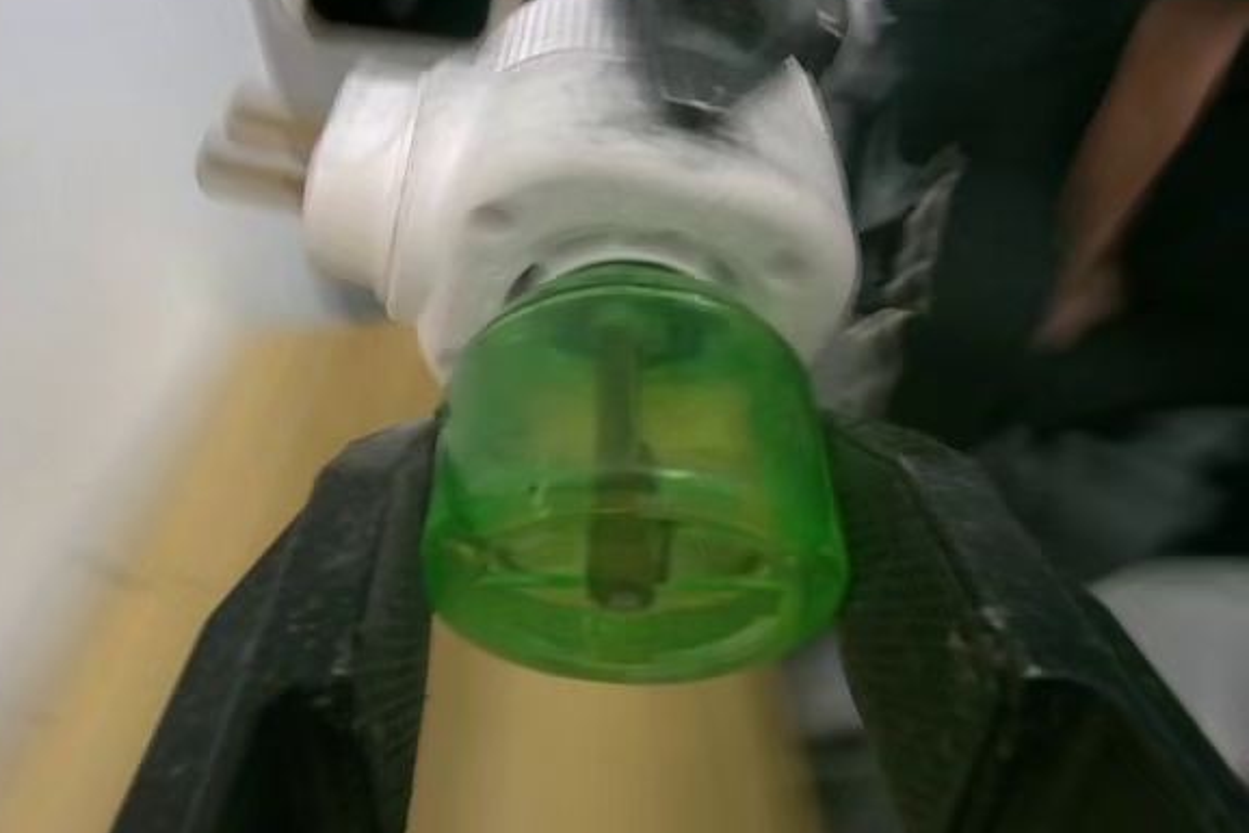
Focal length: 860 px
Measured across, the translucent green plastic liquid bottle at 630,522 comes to 3.8 centimeters.
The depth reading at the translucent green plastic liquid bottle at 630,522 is 7.5 centimeters.
